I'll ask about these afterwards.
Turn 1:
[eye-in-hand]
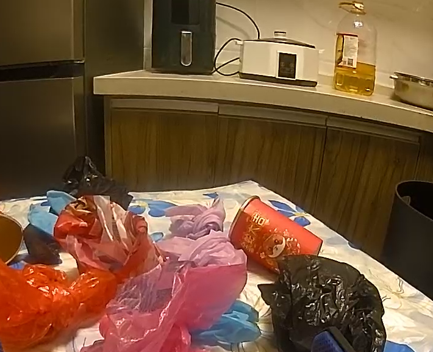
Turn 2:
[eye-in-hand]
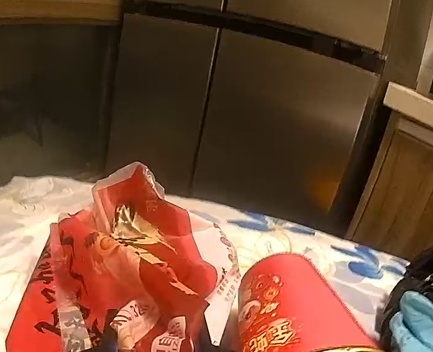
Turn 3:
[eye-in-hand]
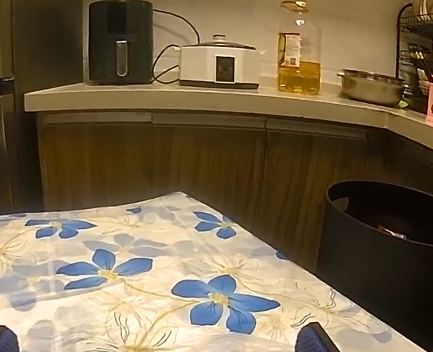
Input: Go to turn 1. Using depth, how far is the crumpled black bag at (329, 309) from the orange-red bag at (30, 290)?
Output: 0.207 metres
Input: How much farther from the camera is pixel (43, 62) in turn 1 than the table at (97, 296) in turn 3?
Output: 0.513 metres
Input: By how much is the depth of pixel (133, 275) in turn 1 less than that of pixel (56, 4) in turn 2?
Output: 0.560 metres
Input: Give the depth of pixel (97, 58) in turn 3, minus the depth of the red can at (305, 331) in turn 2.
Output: 1.023 metres
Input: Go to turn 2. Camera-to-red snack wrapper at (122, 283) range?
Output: 0.125 metres
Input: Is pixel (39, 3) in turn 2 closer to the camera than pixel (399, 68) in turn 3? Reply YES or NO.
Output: YES
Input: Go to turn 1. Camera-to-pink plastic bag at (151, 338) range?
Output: 0.188 metres
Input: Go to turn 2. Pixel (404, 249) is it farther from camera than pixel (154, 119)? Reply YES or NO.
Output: NO
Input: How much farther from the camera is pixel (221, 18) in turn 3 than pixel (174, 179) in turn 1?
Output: 0.337 metres
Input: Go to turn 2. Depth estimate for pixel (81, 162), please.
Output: 1.197 metres
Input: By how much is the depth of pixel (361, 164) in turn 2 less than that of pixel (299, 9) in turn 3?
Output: 0.421 metres
